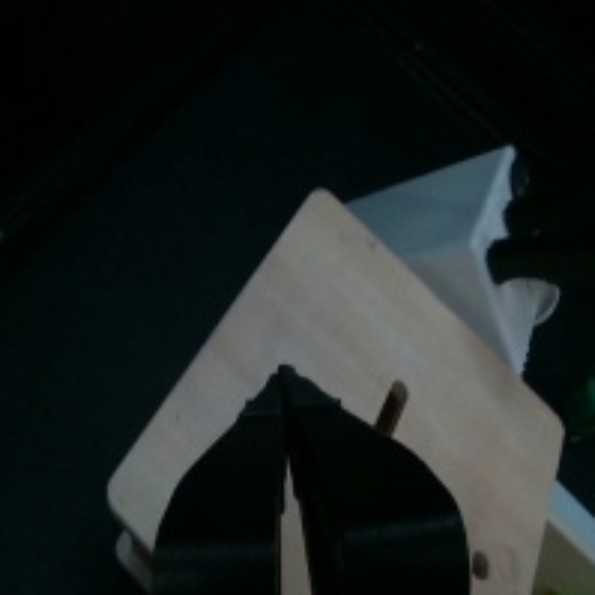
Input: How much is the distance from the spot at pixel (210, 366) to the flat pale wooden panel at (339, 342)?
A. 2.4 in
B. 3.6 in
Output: A. 2.4 in
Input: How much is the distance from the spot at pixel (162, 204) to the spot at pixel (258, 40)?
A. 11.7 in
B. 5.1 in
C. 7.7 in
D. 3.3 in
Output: C. 7.7 in
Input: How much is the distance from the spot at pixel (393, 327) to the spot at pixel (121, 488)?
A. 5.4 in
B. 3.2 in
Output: A. 5.4 in
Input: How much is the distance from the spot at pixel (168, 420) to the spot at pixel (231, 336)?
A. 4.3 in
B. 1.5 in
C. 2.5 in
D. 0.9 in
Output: B. 1.5 in
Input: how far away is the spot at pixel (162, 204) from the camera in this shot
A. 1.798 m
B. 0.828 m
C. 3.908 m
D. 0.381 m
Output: D. 0.381 m
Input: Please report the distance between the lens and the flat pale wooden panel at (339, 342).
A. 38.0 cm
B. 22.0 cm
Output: B. 22.0 cm
